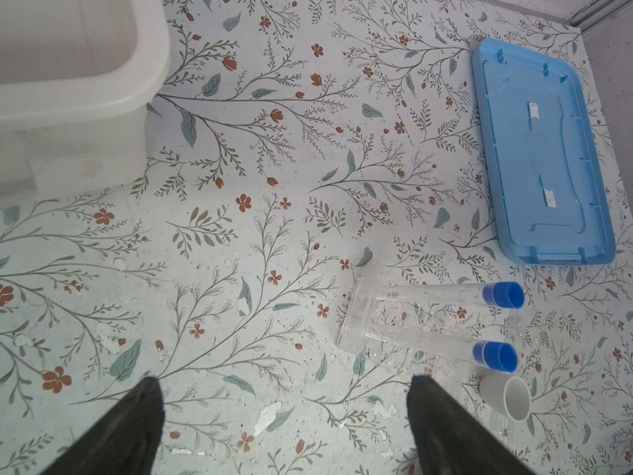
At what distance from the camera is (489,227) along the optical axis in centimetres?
44.5

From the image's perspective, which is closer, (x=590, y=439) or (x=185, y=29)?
(x=185, y=29)

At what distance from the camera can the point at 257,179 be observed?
31.4 centimetres

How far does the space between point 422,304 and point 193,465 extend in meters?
0.283

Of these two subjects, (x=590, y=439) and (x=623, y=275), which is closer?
(x=590, y=439)

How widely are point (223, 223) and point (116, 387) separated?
0.158 meters

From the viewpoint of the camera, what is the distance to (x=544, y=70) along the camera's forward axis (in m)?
0.550

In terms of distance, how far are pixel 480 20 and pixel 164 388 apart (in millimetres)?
669

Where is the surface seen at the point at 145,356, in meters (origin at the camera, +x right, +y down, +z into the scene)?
(-0.149, 0.096, 0.251)

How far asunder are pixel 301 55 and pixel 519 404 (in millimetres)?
465

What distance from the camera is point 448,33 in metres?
0.476

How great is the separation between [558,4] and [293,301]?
2.536 feet

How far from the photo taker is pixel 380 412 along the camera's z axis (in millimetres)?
335

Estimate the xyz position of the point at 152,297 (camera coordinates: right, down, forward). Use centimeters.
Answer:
(-14.8, 5.0, 25.9)

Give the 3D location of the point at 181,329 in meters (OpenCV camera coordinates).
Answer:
(-0.124, 0.078, 0.265)

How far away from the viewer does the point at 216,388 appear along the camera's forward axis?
0.271 metres

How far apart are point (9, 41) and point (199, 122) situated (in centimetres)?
17.3

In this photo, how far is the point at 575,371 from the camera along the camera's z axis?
0.470m

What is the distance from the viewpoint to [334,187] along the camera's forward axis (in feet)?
1.153

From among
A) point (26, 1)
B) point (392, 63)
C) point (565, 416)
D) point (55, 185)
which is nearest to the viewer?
point (55, 185)

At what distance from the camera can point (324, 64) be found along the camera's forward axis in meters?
0.371

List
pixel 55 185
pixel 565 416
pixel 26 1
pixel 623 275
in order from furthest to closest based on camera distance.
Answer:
pixel 623 275
pixel 565 416
pixel 26 1
pixel 55 185
